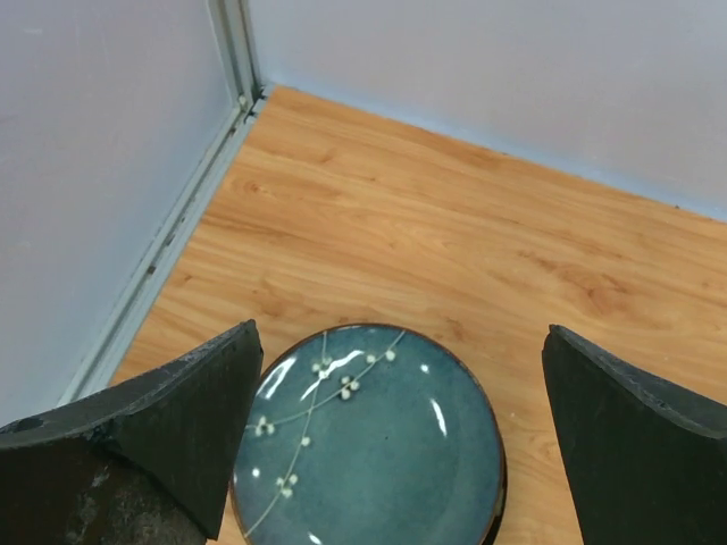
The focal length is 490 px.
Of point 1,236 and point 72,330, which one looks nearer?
point 1,236

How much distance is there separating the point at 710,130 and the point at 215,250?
20.90 inches

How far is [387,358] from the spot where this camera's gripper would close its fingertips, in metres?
0.281

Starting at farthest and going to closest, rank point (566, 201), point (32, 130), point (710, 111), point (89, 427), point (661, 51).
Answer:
point (566, 201) > point (710, 111) > point (661, 51) > point (32, 130) > point (89, 427)

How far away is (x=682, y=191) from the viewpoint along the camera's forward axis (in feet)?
1.837

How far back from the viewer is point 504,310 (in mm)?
503

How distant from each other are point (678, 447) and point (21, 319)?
45.8 centimetres

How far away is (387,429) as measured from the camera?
40.6cm

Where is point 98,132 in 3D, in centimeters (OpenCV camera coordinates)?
(-21.9, -11.6, 42.5)

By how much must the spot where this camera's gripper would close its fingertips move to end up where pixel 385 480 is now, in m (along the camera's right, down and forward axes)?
(0.006, 0.148, 0.241)

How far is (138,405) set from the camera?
0.286 feet

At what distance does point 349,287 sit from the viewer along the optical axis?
0.506 m

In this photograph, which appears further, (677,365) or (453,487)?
(677,365)

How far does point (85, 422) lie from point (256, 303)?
421 mm

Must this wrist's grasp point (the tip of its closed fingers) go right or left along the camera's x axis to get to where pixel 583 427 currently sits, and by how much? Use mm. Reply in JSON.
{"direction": "right", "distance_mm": 40}

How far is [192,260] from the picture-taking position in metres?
0.514

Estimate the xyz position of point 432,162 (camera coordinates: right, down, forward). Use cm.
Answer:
(8.3, -13.1, 58.3)

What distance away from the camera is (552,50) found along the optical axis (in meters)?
0.472

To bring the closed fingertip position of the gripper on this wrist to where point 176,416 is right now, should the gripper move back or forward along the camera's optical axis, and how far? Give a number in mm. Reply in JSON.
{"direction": "back", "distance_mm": 52}

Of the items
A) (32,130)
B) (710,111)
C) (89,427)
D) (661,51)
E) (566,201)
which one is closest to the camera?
(89,427)

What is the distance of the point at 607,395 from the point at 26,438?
0.331 feet

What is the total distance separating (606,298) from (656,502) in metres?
0.485

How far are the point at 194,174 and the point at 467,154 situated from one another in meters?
0.317

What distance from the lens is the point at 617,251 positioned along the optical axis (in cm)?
54.0

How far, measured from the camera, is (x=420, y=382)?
1.373 feet

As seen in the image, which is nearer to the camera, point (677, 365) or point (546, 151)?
point (677, 365)

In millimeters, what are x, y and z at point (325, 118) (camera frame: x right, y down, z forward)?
(-45, -187, 605)
